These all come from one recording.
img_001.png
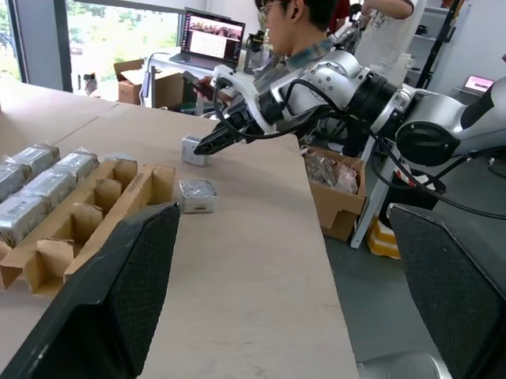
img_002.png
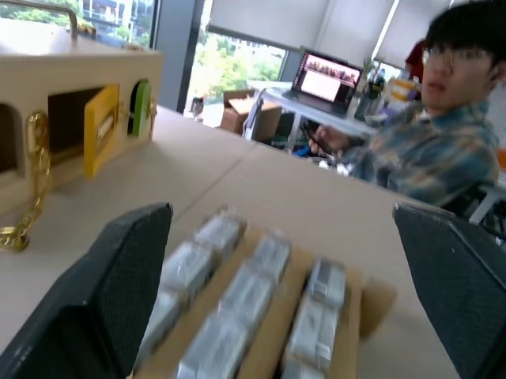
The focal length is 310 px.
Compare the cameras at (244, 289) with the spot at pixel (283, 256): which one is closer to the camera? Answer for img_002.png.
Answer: cameras at (244, 289)
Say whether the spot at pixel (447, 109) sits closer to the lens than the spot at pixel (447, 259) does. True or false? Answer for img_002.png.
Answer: False
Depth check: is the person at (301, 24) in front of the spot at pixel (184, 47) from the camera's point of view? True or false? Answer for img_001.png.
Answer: True
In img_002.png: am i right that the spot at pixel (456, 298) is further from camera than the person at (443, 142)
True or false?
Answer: False
